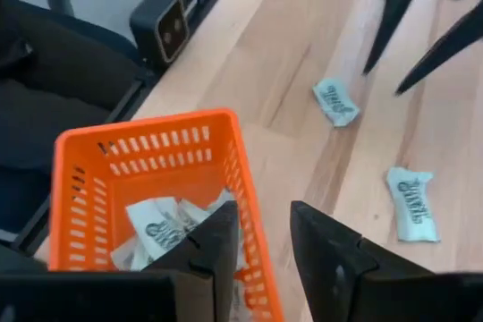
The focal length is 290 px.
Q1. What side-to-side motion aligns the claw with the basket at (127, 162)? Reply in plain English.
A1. The TCP must translate sideways to align with the basket at (127, 162), by 0.089 metres left.

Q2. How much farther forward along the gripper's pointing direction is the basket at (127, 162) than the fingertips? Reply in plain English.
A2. Along where the gripper points, the separation between its tips and the basket at (127, 162) is 0.101 metres.

